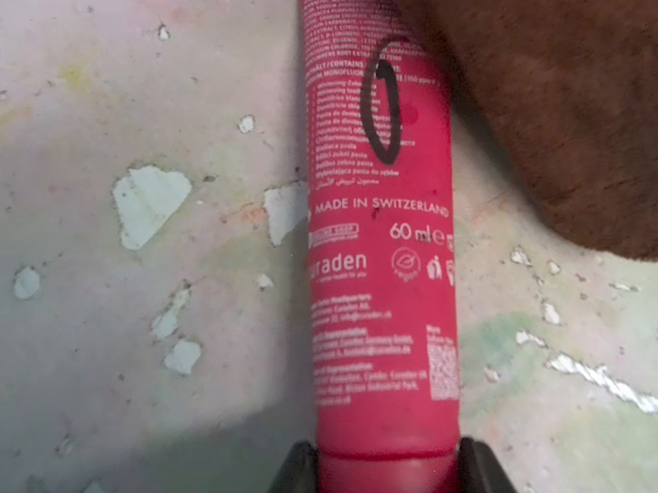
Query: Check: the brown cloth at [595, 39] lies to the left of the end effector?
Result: no
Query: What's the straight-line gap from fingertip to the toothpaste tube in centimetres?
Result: 3.8
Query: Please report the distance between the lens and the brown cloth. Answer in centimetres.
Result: 9.8
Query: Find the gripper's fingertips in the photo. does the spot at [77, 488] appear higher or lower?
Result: lower
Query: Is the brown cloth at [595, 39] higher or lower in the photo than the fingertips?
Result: higher
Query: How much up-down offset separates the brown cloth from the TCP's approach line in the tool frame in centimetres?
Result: up 7.1
